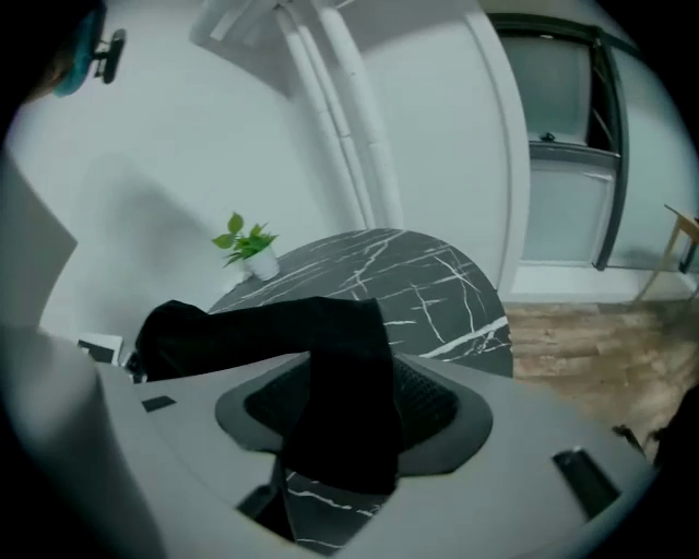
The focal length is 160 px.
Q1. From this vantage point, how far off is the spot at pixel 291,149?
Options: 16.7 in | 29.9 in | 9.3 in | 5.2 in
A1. 29.9 in

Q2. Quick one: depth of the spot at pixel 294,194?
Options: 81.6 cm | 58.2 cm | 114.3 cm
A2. 81.6 cm

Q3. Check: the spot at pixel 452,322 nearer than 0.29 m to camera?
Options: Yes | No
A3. Yes

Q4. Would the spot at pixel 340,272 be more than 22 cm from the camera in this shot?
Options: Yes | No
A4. Yes

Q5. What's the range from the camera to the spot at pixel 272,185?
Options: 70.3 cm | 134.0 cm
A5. 70.3 cm

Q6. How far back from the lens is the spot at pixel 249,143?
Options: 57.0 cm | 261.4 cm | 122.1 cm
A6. 57.0 cm

